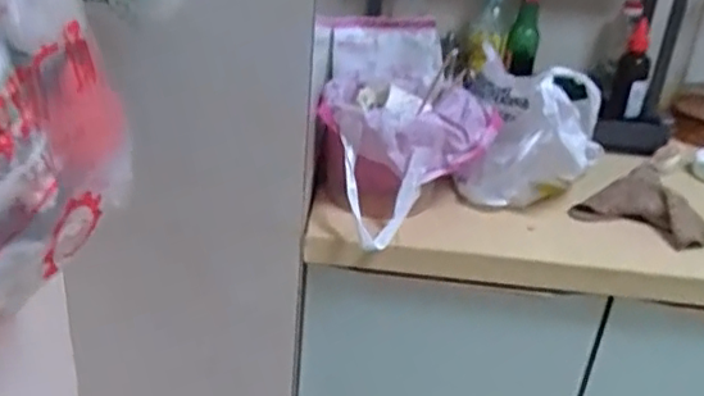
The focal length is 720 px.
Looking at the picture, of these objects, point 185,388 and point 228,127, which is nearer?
point 228,127

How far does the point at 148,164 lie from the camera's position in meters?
0.822

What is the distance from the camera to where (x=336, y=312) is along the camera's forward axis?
1.004 meters

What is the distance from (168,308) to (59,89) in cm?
58.3

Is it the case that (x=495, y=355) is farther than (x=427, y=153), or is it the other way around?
(x=495, y=355)

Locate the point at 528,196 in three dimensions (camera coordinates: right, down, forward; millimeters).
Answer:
(243, -2, 1018)

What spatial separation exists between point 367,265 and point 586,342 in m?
0.317

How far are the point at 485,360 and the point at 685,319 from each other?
0.265m

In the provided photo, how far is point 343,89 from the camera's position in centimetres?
100.1

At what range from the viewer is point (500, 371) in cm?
104.4

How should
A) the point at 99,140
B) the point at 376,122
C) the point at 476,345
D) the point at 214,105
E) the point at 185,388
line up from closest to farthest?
the point at 99,140 < the point at 214,105 < the point at 376,122 < the point at 476,345 < the point at 185,388

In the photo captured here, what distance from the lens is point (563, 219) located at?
1.002 metres

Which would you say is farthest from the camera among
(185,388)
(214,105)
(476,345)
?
(185,388)

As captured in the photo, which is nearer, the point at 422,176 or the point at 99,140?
the point at 99,140

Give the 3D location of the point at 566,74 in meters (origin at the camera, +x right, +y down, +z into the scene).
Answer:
(0.282, -0.163, 0.978)

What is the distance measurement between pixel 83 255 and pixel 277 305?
0.318 m

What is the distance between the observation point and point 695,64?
1.330 metres

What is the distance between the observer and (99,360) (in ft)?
3.519

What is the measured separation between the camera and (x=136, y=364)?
1099 millimetres

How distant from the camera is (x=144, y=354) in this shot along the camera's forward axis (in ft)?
3.584

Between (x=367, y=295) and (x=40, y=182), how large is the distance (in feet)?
1.820

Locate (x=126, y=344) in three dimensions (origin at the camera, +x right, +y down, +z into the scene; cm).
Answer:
(-34.3, 22.2, 107.0)

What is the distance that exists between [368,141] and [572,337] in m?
0.379
